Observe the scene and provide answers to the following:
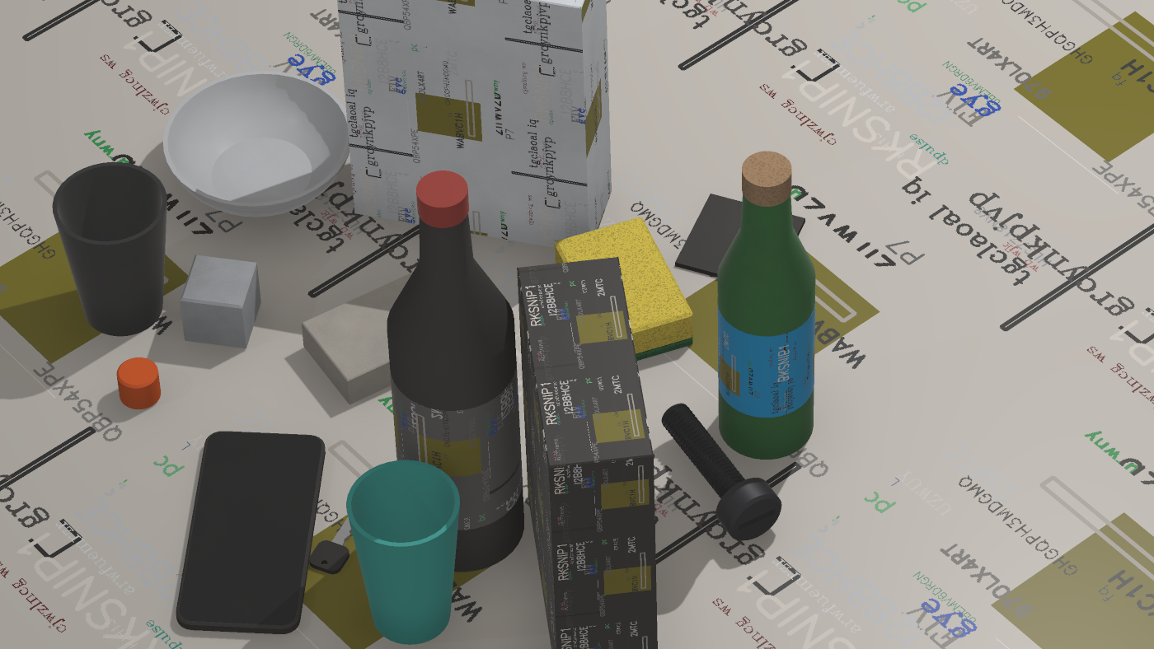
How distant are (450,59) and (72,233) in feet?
0.859

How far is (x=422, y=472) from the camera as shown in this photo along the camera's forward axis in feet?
10.178

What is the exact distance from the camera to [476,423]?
3.081 metres

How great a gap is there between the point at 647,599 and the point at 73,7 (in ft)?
2.355

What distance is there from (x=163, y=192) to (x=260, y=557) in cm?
25.4

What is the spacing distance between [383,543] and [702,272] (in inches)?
15.06

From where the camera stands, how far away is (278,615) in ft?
10.329

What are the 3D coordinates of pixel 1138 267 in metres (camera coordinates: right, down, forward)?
(0.364, -0.037, 3.338)

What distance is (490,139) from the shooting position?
10.831 feet

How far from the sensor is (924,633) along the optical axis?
3.137 m

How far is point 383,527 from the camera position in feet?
10.268

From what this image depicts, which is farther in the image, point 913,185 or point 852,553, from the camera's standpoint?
point 913,185

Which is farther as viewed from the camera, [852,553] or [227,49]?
[227,49]

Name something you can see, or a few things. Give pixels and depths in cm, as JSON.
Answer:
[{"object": "phone", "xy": [251, 533], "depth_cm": 319.3}, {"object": "bottle", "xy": [458, 376], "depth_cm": 304.6}]

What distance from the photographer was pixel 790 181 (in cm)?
308.6

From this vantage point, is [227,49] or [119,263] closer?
[119,263]

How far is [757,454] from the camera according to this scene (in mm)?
3232

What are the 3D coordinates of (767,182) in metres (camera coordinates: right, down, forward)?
(0.114, -0.085, 3.077)
